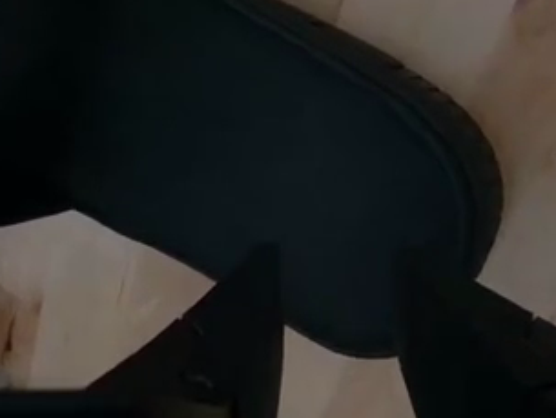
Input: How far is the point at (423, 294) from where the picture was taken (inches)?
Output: 3.4
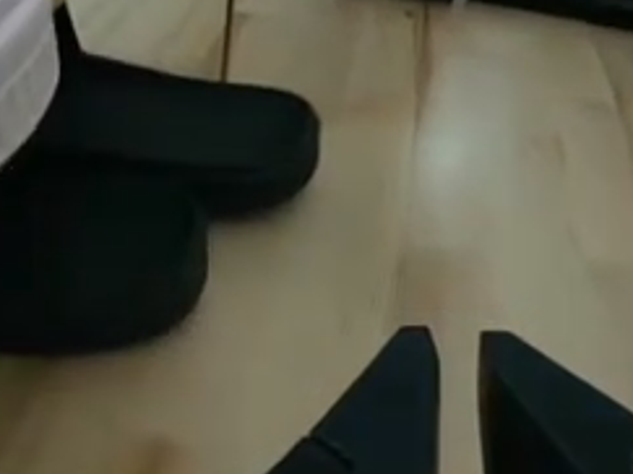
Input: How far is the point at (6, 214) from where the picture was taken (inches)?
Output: 13.4
